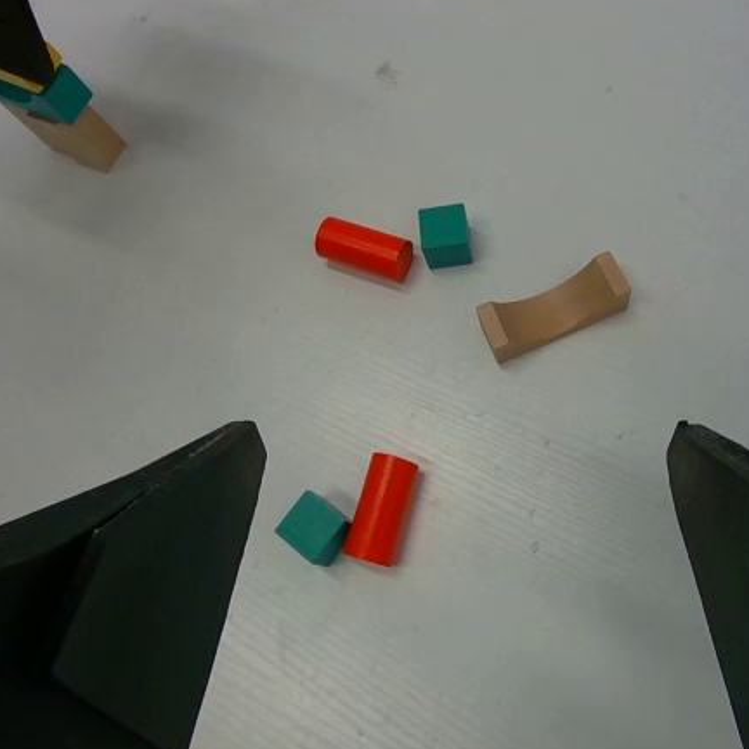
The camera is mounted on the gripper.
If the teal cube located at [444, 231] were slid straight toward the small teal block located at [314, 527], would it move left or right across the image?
left
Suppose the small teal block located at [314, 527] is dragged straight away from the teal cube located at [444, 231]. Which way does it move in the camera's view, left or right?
left
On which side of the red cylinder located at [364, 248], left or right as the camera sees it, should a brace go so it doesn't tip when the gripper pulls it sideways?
right
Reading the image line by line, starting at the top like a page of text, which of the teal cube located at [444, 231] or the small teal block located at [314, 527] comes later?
the small teal block
